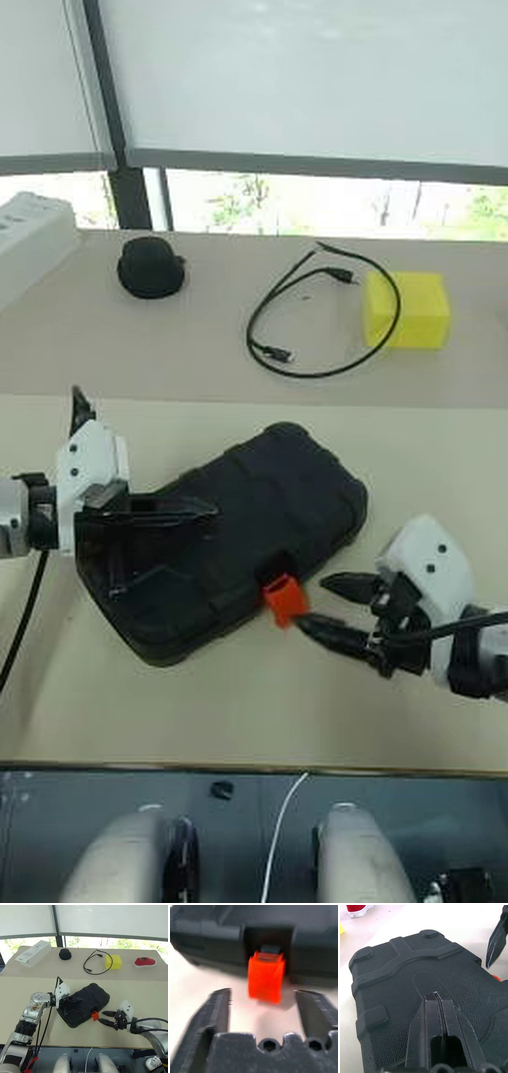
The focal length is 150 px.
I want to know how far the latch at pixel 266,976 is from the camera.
4.4 in
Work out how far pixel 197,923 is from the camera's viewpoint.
4.9 in
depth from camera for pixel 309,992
4.2 in
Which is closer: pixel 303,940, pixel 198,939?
pixel 303,940
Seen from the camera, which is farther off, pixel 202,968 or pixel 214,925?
pixel 202,968
